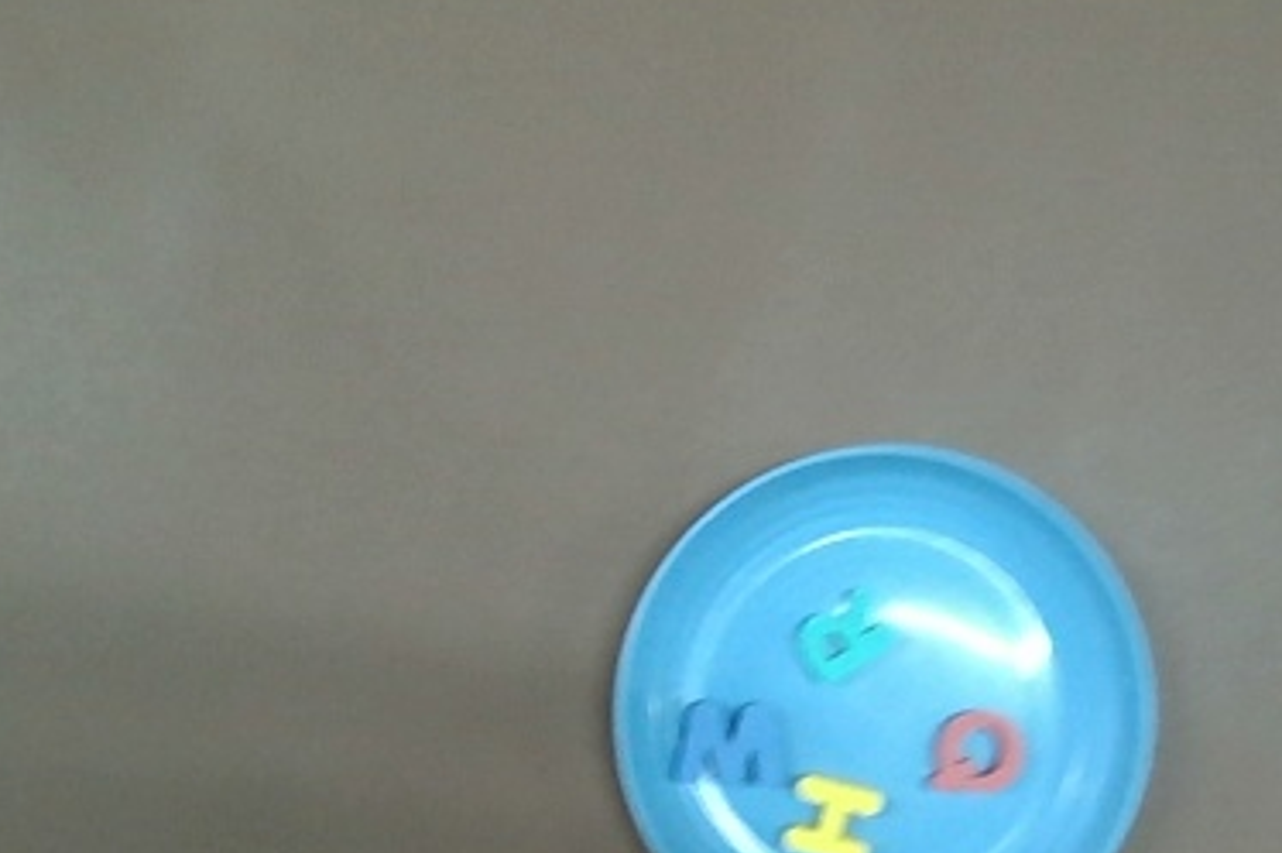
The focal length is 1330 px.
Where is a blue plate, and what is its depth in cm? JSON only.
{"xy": [886, 714], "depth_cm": 50.6}
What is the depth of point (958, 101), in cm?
51.0
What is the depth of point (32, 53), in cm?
49.8
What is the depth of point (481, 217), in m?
0.505
